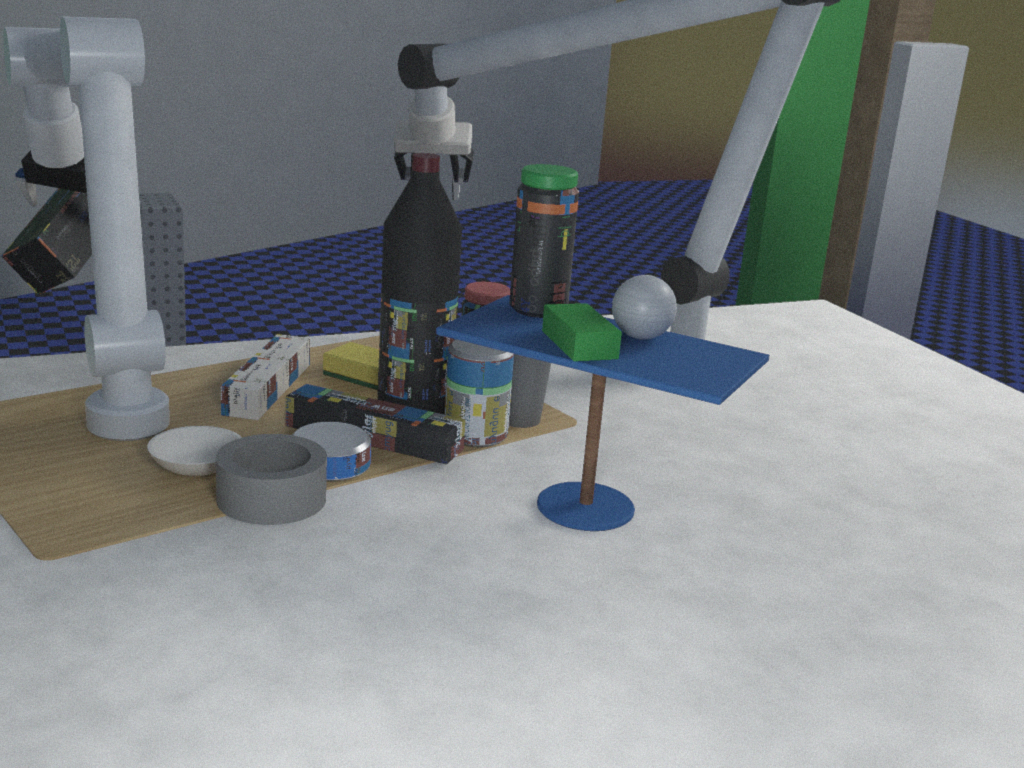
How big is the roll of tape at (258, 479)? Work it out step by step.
True span ≈ 10.4 cm
Edge pixels: (216, 479), (325, 479)
Apparent span = 325 - 216 = 109 px
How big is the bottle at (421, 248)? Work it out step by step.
True span ≈ 28.5 cm
Edge pixels: (416, 407), (425, 153)
Apparent span = sqrt((425 - 416)^2 + (407 - 153)^2) = 254 px
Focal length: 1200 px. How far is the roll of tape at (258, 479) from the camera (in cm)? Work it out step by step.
Depth = focal length * true span / apparent span = 1200 * 10.4 / 109 = 114.5 cm
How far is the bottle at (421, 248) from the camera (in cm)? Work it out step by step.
Depth = focal length * true span / apparent span = 1200 * 28.5 / 254 = 134.6 cm
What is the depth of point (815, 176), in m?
3.244
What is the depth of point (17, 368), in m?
1.482
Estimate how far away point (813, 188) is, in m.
3.256
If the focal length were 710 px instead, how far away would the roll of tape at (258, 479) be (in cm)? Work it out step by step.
Depth = focal length * true span / apparent span = 710 * 10.4 / 109 = 67.7 cm
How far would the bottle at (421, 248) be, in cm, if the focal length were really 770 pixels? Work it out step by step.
Depth = focal length * true span / apparent span = 770 * 28.5 / 254 = 86.4 cm
